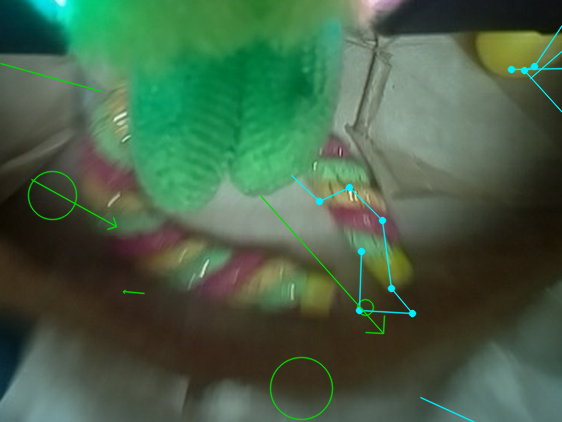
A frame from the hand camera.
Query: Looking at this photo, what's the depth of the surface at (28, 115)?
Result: 0.179m
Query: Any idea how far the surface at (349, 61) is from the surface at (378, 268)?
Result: 0.072m
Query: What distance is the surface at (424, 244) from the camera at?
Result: 0.179m
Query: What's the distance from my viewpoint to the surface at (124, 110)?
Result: 0.171m
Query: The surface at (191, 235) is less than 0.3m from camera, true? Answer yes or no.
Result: yes
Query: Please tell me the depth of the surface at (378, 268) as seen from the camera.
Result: 0.174m
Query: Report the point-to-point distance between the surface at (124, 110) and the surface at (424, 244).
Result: 0.115m
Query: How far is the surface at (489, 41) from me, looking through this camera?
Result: 0.166m
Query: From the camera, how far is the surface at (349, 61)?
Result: 0.175m
